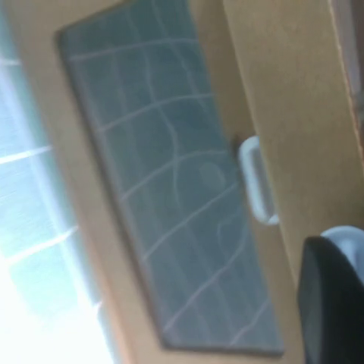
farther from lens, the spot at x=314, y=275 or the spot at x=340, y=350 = spot at x=314, y=275
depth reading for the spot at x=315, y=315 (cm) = 7.7
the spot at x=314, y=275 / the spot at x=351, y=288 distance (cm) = 0.9
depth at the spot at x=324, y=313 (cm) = 7.5
